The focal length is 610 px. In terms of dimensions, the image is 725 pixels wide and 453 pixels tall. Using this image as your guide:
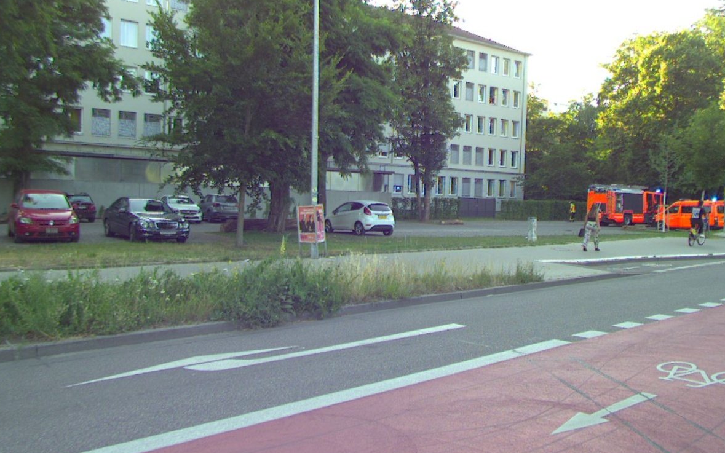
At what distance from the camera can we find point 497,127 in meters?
65.7

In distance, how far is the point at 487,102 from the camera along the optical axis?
212ft

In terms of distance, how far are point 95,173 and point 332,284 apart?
2975 cm

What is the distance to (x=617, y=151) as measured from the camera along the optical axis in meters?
66.3

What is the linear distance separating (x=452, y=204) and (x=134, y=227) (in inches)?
1333

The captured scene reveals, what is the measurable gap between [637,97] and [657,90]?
1879 millimetres

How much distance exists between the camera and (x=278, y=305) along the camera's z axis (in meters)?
8.33

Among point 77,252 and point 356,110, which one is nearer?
point 77,252

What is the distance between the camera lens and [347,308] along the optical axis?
9.05m

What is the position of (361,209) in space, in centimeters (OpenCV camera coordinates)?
(-6, -67, 2561)

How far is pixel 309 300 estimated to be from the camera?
868 cm

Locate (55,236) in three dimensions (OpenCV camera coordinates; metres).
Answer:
(-9.12, 0.27, 18.02)

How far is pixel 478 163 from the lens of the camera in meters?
64.3

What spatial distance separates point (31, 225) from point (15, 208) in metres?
1.46

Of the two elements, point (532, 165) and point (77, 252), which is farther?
point (532, 165)

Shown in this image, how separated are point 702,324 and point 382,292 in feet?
14.8

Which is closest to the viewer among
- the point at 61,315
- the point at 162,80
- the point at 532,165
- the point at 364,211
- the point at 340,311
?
the point at 61,315

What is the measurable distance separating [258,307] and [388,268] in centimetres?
294

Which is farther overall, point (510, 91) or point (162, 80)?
point (510, 91)

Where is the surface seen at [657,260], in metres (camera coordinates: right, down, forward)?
(8.79, 0.98, 18.32)

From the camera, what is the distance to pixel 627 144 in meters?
65.4

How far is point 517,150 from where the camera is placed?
68015mm

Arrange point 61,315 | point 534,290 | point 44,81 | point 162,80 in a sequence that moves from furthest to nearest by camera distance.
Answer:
point 44,81 → point 162,80 → point 534,290 → point 61,315
